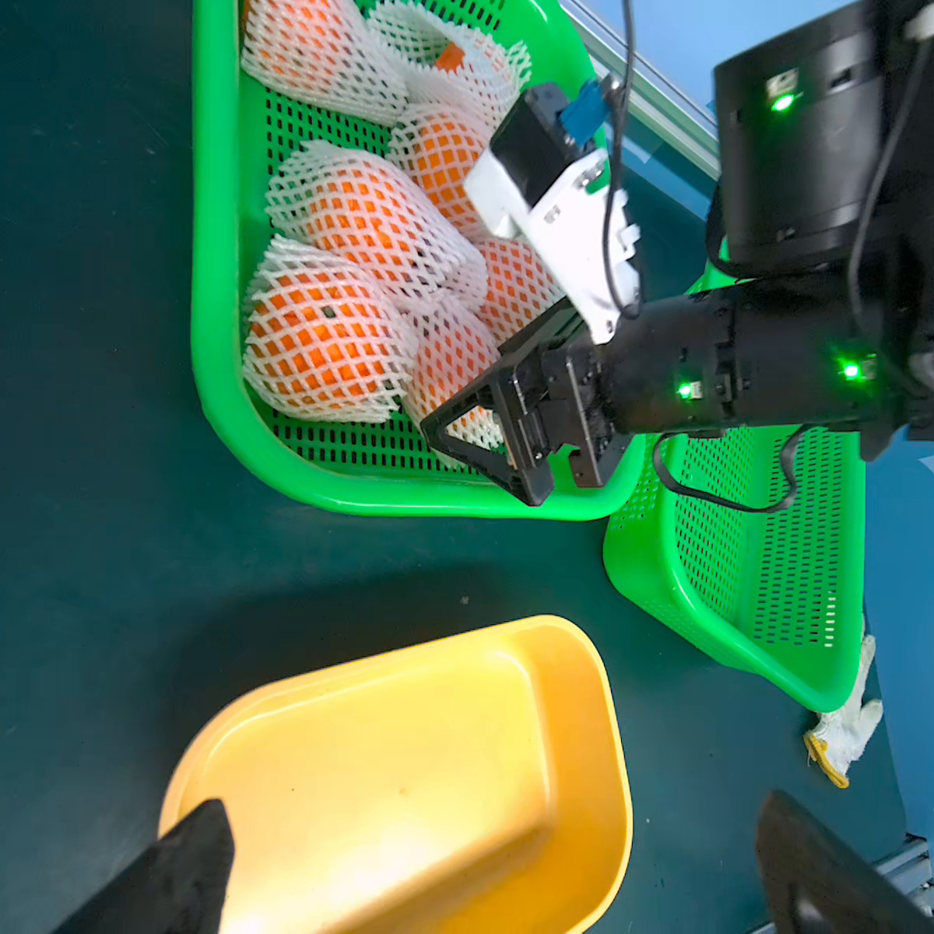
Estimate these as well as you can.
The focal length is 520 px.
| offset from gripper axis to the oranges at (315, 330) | left by 0.09 meters / up by 0.04 meters |
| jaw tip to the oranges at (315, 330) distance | 0.22 meters |
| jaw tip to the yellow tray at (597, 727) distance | 0.26 meters |
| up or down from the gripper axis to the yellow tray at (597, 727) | down |
